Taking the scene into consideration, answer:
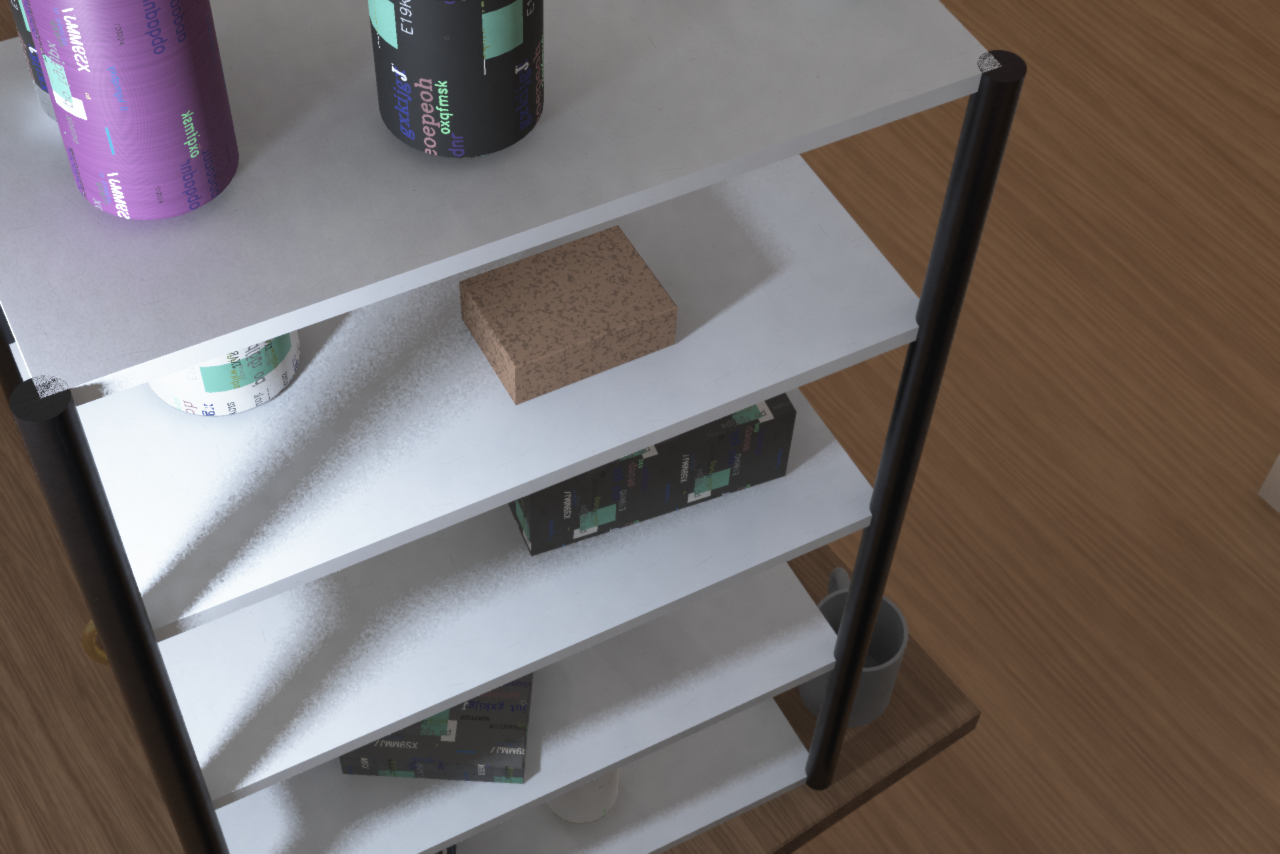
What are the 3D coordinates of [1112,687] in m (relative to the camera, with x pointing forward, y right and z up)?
(2.279, 0.618, -0.341)

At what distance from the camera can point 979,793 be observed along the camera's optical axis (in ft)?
7.142

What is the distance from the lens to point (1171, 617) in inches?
92.49

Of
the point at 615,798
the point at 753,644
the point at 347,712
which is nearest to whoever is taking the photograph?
the point at 347,712

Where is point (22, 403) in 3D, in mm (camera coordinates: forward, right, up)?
(618, -219, 8)

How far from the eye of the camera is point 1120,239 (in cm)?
278.9

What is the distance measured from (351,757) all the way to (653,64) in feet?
1.661

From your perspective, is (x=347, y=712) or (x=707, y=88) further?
(x=347, y=712)

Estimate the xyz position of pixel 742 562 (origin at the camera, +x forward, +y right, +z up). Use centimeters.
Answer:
(98.3, 5.8, -7.6)

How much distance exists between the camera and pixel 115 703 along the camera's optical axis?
1.292 meters

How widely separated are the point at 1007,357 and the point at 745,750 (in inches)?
57.87

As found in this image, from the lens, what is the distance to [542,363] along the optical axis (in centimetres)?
82.2

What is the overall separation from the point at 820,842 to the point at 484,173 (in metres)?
1.579

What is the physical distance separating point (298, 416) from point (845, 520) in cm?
33.7

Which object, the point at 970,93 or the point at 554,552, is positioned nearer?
the point at 970,93

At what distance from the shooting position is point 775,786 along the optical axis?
1260mm

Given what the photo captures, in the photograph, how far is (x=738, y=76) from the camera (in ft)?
2.432

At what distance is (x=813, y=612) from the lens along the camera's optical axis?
115.9 centimetres

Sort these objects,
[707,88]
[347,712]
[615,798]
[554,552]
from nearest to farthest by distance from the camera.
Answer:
[707,88]
[347,712]
[554,552]
[615,798]

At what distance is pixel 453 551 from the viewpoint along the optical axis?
3.217 feet

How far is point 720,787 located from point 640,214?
0.506 meters

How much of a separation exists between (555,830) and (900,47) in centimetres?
67.7
